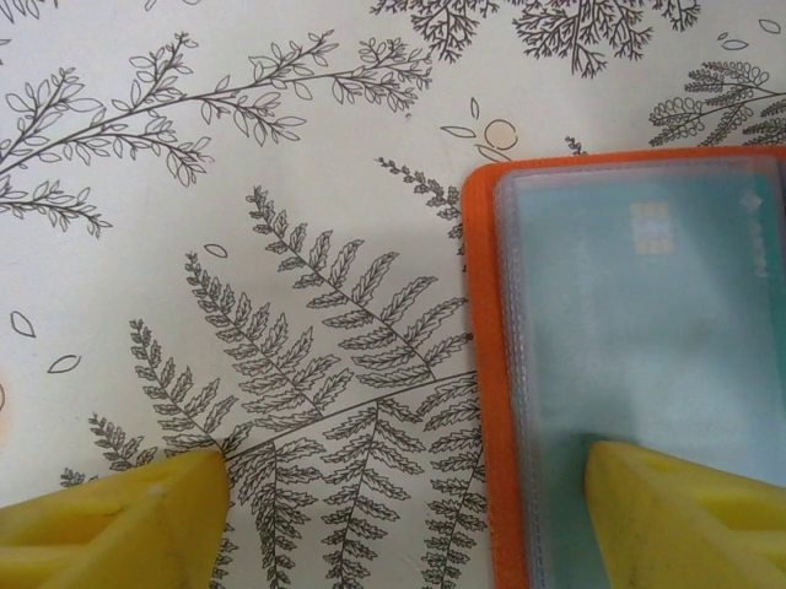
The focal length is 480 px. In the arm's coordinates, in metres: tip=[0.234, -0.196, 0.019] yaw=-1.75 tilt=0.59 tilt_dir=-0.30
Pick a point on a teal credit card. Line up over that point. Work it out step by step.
Teal credit card: at (651, 308)
Where the gripper would land: (403, 463)
Gap right in the image ≈ 0.049 m
Gap up in the image ≈ 0.031 m
Image right, in the arm's axes = (cos(yaw), sin(yaw)) = (cos(-1.75), sin(-1.75)) = (-0.178, -0.984)
Image up, in the arm's axes = (-sin(yaw), cos(yaw)) = (0.984, -0.178)
Move = gap right × image right + gap up × image up = 0.049 × (-0.178, -0.984) + 0.031 × (0.984, -0.178) = (0.022, -0.054) m
Goal = tip + move = (0.234, -0.196) + (0.022, -0.054) = (0.256, -0.250) m
Length of the move = √(0.022² + (-0.054)²) = 0.058 m
Lined up to begin with (within 0.02 m)? 0.058 ≥ 0.02, so no
